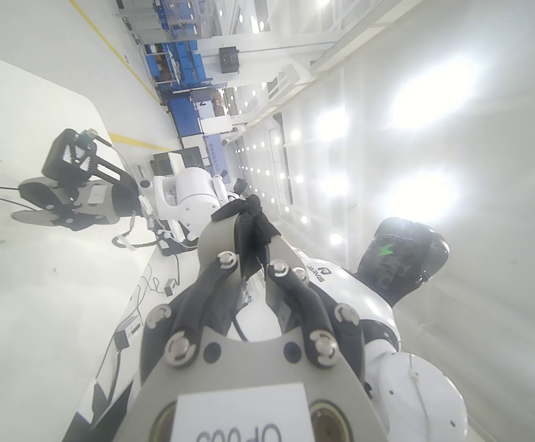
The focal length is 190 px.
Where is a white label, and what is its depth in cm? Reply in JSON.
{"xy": [246, 412], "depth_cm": 5.0}
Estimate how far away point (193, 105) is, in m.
5.768
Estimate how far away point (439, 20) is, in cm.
269.7
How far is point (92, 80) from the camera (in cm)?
206.4
